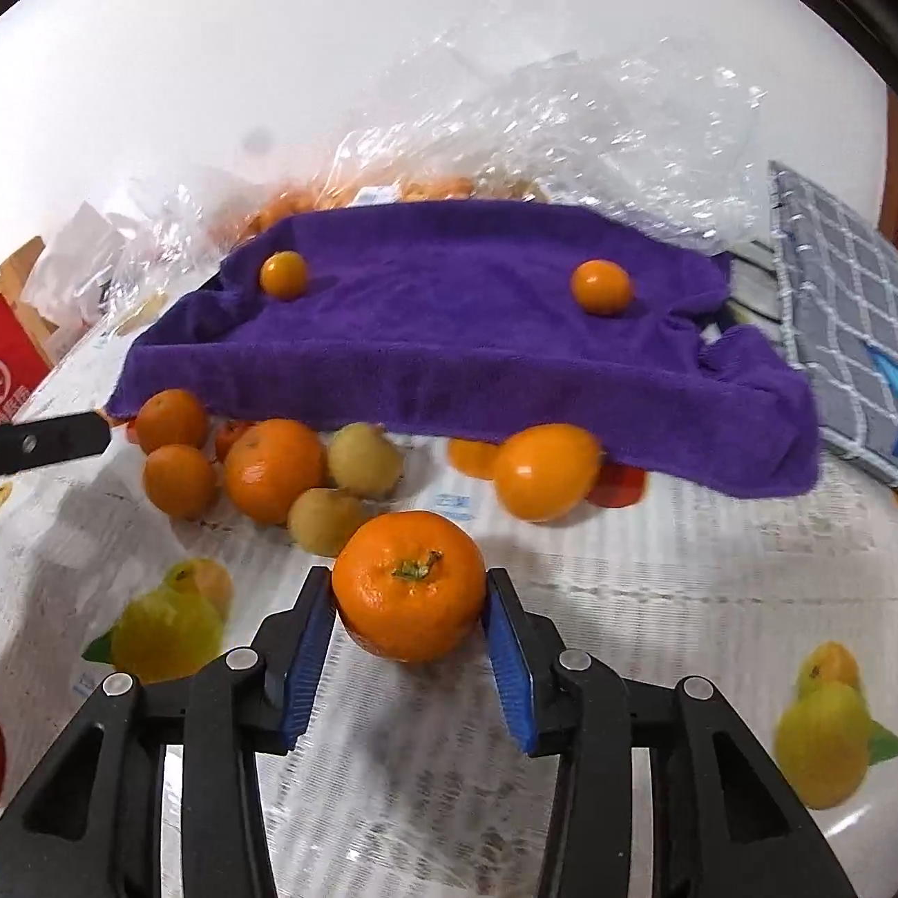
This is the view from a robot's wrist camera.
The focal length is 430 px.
Q: Dragging both straight at the camera, does the smaller orange at pixel 282,278 reach it after the larger yellow-orange fruit at pixel 409,575?
A: Yes.
Q: Assuming grippers parked at each side edge of the image and the closer one picks things up, will the left gripper pick up the smaller orange at pixel 282,278?
A: Yes.
Q: Cutting a taut straight cable from the camera to each object, which object, the larger yellow-orange fruit at pixel 409,575 or the smaller orange at pixel 282,278, gets the longer cable?
A: The smaller orange.
Q: As a diptych made by cutting this image in two, which panel shows the smaller orange at pixel 282,278, right or left?
A: Left.
